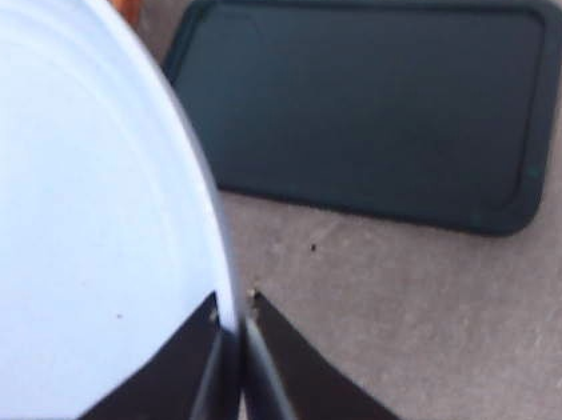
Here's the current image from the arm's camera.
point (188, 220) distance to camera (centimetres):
15.1
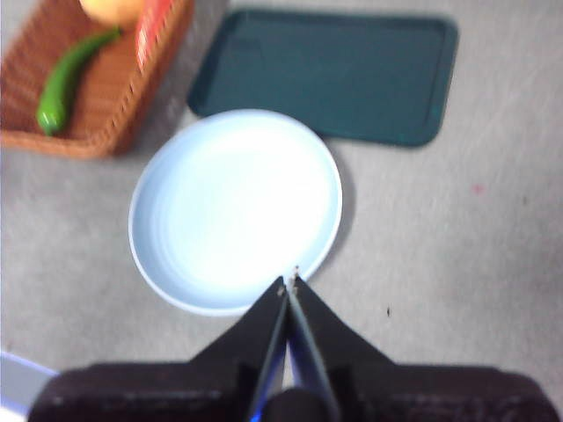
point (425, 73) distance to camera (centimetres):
39.7
